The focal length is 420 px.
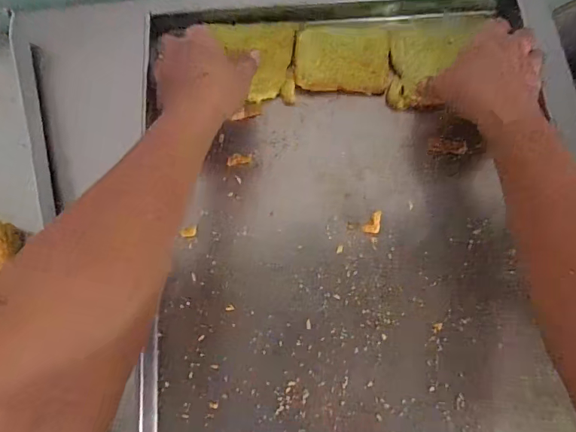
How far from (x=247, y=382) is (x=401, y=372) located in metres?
0.141

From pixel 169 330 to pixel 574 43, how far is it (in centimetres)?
79.0

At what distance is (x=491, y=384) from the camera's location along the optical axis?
367 millimetres

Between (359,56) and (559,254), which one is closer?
(559,254)

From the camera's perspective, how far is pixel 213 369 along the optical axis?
0.385m

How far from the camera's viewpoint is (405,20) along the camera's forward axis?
46.2cm

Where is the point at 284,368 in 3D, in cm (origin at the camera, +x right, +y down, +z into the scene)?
(-0.3, 14.0, 38.4)

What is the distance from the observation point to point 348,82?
45.0 centimetres

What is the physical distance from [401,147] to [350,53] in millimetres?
118

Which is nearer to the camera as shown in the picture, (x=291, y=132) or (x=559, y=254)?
(x=559, y=254)

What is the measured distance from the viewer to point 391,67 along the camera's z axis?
449 mm

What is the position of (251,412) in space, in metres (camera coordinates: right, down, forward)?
(-0.033, 0.175, 0.375)

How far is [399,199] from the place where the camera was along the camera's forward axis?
420 millimetres

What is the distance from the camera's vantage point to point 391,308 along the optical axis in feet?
1.298

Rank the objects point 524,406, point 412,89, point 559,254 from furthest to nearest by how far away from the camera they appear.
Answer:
point 412,89 → point 524,406 → point 559,254

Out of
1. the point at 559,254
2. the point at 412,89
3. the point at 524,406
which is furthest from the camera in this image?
the point at 412,89

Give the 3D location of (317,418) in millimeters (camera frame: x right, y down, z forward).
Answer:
(26, 180, 373)

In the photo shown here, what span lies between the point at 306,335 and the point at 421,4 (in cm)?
37.8

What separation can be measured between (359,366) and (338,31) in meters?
0.348

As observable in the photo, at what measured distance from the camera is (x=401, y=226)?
414 millimetres

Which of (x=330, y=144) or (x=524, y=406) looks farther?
(x=330, y=144)

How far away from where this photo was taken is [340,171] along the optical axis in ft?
1.418

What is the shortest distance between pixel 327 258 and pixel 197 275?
0.413 feet
